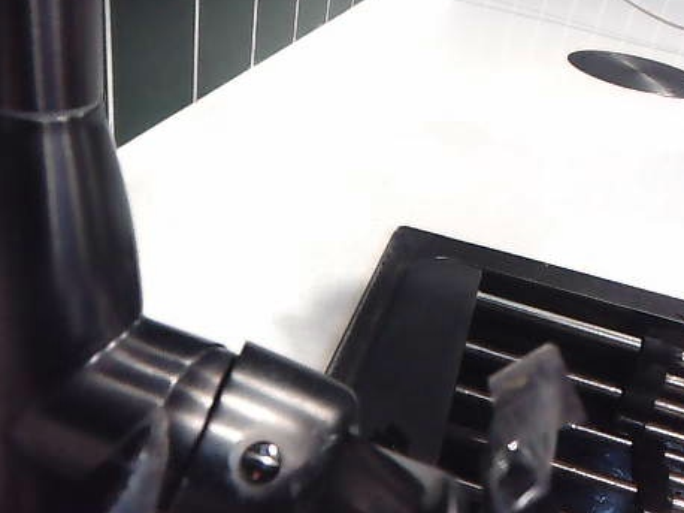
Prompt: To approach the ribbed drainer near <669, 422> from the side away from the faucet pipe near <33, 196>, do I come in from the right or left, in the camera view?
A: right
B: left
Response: A

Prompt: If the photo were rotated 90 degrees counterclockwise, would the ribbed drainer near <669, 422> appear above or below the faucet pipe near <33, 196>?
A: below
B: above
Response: B

